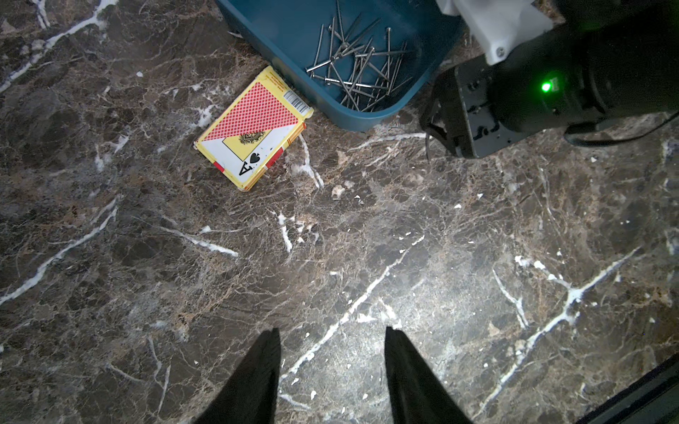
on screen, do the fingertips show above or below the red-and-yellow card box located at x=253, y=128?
Below
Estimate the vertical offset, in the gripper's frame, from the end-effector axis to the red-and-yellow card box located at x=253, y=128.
Up 4.4 cm
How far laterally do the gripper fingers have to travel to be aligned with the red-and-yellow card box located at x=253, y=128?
Left 8.2 cm
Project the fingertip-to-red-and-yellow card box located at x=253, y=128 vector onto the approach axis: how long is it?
18.8 cm
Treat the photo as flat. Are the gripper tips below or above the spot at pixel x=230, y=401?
Above
